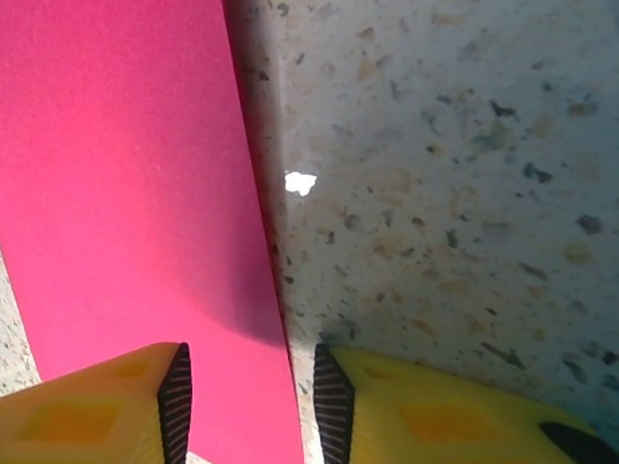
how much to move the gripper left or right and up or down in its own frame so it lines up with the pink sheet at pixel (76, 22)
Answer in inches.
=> left: 1.3 inches, up: 2.1 inches
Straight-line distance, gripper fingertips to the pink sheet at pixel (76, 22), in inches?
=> 2.7 inches
